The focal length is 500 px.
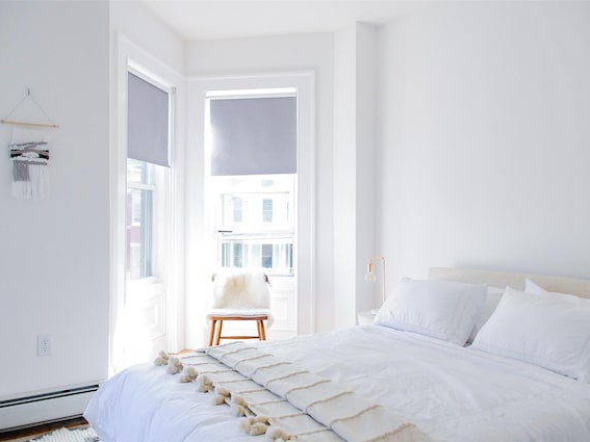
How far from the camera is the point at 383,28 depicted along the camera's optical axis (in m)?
3.96

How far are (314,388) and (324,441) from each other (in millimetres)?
360

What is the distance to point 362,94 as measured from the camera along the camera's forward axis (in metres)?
3.94

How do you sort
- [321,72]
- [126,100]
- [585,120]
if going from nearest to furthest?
[585,120], [126,100], [321,72]

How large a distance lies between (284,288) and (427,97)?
1.97 metres

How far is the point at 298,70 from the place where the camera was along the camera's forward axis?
4.21 metres

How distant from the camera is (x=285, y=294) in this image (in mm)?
4368

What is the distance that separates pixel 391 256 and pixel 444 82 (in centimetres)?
132

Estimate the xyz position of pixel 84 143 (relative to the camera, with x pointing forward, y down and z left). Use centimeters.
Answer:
(314, -49, 132)

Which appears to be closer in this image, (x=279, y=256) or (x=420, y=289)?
(x=420, y=289)

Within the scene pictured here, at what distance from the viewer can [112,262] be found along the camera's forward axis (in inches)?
131

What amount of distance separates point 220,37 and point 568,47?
2718 mm

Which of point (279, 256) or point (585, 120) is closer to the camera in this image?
point (585, 120)

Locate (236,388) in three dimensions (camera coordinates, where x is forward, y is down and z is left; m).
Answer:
(1.90, 0.63, 0.22)

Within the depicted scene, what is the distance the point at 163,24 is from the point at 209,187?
138 centimetres

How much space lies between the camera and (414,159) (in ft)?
12.1

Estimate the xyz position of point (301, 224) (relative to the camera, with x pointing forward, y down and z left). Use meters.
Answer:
(4.22, 0.03, -0.05)

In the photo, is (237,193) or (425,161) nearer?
(425,161)

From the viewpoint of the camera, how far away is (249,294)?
4018mm

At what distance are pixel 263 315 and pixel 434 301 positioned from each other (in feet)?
4.89

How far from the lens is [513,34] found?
3032 mm

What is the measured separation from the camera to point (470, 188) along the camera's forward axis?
327 centimetres

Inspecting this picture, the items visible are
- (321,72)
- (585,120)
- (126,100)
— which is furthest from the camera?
(321,72)
